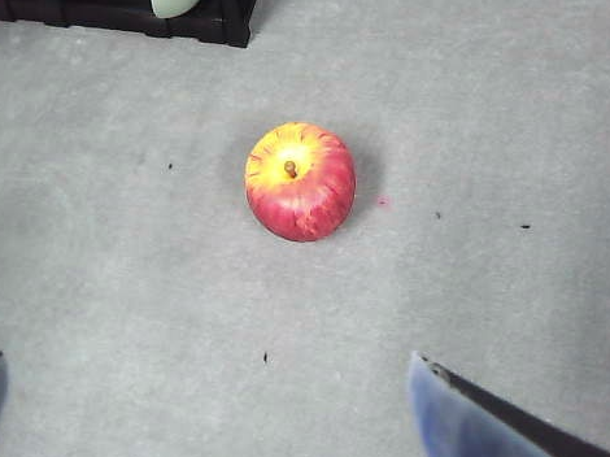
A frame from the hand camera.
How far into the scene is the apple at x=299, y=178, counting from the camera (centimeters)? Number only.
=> 35.2
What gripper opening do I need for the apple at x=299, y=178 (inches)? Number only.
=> 2.6
